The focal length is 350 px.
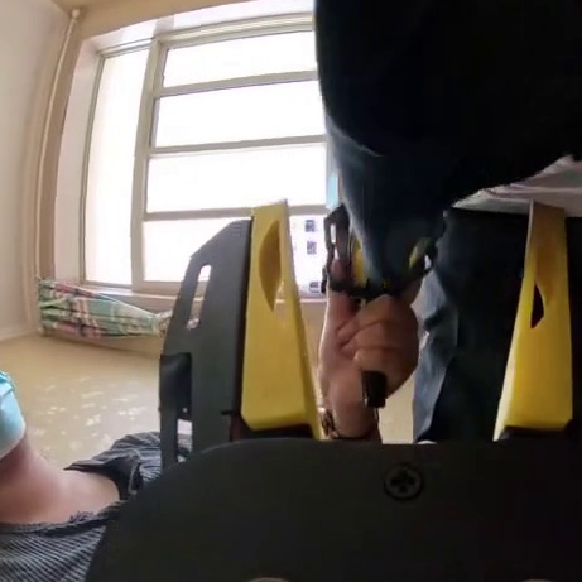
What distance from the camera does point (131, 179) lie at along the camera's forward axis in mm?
2345

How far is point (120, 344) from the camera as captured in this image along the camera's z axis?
2233 mm

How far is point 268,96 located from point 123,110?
1.193m

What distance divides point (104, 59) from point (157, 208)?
1404 millimetres

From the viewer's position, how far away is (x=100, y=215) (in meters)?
2.513

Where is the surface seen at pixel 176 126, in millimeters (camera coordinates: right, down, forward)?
(-823, -1031, 2209)

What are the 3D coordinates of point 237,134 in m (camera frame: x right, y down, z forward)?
(-0.366, -0.932, 2.076)

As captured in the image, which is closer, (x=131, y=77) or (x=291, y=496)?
(x=291, y=496)

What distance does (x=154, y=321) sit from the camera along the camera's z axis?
198.9 cm

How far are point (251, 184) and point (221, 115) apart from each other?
0.513 meters

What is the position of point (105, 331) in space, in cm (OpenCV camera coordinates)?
(-118.1, 29.1, 218.4)

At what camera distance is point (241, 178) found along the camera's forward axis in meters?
2.103

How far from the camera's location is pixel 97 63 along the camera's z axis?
2331mm

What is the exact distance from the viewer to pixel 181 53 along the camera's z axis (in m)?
2.154

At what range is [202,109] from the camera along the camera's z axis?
2.133 m

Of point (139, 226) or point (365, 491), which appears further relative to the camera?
point (139, 226)

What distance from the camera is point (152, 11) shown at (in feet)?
6.331

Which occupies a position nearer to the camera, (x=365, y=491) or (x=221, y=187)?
(x=365, y=491)

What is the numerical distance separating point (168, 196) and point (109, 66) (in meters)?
1.296

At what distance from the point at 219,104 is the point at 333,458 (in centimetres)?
241.0

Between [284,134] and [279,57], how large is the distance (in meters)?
0.534
